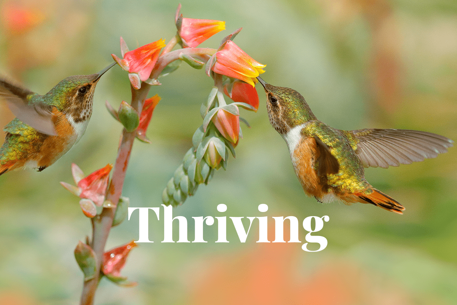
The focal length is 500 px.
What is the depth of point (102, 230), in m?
0.17
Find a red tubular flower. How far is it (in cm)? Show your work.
Location: (237, 64)
Edges: (215, 53), (258, 74)
Size in the image = sqrt((258 - 215)**2 + (74 - 53)**2) = 48 px
True size ~ 1.6 cm
Distance from the camera = focal length * true size / size in the image = 500 * 1.6 / 48 = 16.7 cm
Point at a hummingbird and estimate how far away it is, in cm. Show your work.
Location: (343, 151)
Edges: (272, 125), (446, 151)
Size in the image = sqrt((446 - 272)**2 + (151 - 125)**2) = 176 px
True size ~ 7.4 cm
Distance from the camera = focal length * true size / size in the image = 500 * 7.4 / 176 = 21.0 cm
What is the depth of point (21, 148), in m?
0.20
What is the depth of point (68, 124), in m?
0.19
